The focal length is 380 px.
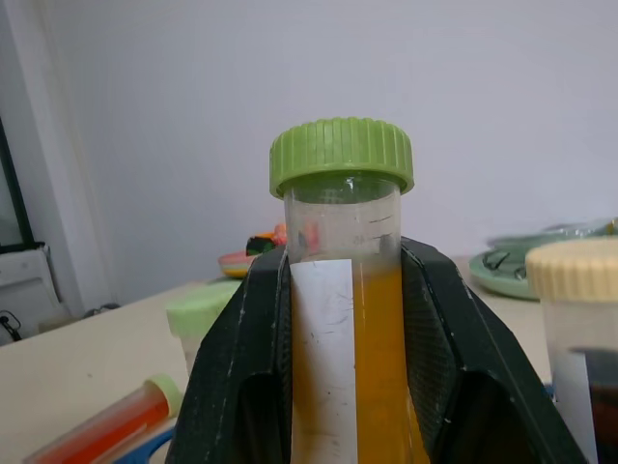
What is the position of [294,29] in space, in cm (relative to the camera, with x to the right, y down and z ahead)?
(-1.9, -40.6, 76.4)

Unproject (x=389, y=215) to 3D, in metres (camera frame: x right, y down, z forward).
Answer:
(0.018, -0.003, 0.081)

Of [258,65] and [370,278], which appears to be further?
[258,65]

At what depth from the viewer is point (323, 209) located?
0.255 feet

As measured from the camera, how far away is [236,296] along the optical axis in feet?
0.229

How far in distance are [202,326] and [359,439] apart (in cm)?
9.2

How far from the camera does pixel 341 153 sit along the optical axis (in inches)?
2.92

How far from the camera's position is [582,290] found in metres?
0.114

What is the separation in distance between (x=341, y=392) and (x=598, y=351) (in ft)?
0.302

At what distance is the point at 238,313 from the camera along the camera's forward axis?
66mm

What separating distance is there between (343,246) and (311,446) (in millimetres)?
41

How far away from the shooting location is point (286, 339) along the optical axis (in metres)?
0.069

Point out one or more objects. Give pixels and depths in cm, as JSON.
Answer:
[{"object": "dark tube", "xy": [580, 337], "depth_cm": 11.9}]

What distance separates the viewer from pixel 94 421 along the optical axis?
260 millimetres

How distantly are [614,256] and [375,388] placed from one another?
0.084m

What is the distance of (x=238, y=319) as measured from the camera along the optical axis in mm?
65

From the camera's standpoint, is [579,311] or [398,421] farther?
[579,311]

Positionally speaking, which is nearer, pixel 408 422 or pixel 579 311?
pixel 408 422
